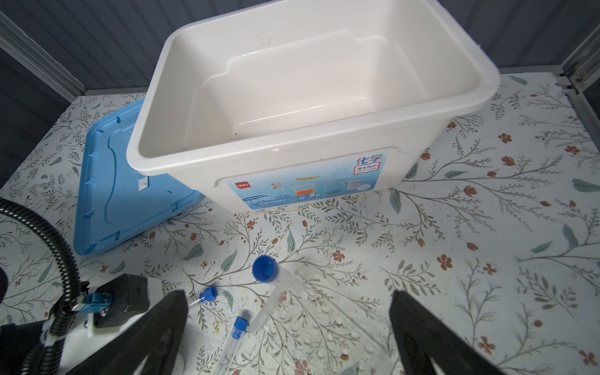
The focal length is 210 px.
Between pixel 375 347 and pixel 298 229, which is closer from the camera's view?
pixel 375 347

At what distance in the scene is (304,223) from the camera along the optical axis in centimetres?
31.5

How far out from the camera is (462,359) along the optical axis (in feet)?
0.196

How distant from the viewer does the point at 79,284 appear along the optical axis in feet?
0.559

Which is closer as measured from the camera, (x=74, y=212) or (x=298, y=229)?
(x=298, y=229)

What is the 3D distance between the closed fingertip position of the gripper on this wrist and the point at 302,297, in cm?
19.7

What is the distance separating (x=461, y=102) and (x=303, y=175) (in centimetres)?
14.9

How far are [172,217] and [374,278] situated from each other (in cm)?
32.9

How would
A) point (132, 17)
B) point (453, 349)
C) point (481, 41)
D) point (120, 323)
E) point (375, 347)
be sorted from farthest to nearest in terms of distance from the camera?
1. point (132, 17)
2. point (481, 41)
3. point (375, 347)
4. point (120, 323)
5. point (453, 349)

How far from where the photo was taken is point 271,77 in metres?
0.356

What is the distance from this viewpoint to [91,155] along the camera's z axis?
0.467m

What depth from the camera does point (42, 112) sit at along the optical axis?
0.583 m

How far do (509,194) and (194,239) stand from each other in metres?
0.453

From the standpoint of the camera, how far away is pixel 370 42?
12.58 inches

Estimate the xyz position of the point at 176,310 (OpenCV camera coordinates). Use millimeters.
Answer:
(-46, 48, 85)

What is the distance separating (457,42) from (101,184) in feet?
1.935

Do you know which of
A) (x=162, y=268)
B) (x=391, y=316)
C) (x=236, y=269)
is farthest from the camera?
(x=162, y=268)

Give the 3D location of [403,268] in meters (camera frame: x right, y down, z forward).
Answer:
(0.144, 0.101, 0.263)

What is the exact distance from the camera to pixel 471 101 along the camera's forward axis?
15.4 cm

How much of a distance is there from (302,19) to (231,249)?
1.077ft

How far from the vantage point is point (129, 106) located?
51.1 centimetres

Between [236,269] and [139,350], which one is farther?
[236,269]

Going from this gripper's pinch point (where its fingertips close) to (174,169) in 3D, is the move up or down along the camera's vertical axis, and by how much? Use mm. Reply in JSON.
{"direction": "up", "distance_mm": 61}

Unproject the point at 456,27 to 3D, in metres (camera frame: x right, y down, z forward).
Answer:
(0.153, -0.132, 0.191)

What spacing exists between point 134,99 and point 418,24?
0.637 metres

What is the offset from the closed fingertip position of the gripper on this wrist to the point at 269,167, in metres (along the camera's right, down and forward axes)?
(-0.019, -0.065, 0.124)

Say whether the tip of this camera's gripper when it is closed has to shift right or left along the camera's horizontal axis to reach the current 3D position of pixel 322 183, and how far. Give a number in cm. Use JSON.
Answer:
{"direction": "right", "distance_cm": 4.2}
